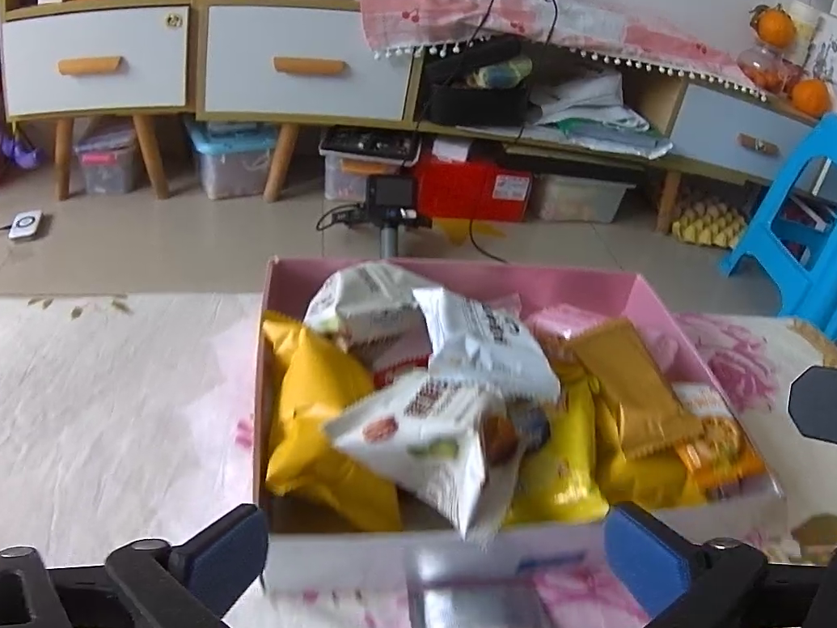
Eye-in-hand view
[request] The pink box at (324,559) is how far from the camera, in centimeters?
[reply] about 22.1 cm
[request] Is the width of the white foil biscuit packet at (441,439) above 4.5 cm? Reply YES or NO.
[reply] YES
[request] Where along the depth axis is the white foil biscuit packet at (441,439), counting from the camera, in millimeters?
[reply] about 231 mm
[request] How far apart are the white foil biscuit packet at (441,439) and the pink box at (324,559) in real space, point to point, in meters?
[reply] about 0.065 m
